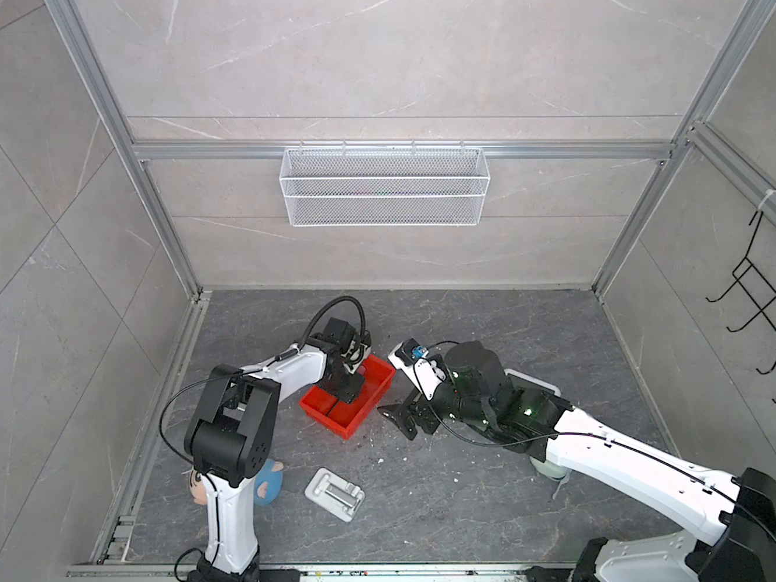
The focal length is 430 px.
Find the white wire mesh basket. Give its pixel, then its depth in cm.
(313, 190), 90.7 cm
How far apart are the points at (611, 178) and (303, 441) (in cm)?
94.2
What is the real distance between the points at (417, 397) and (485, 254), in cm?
66.4
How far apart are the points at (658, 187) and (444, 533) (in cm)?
91.3
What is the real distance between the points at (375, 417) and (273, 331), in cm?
36.7
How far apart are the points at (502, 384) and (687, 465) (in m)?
0.213
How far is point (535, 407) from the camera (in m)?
0.550
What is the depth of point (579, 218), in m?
1.102
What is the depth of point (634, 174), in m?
1.007
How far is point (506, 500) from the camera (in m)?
0.860
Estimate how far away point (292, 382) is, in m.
0.638
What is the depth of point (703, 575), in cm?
45.1
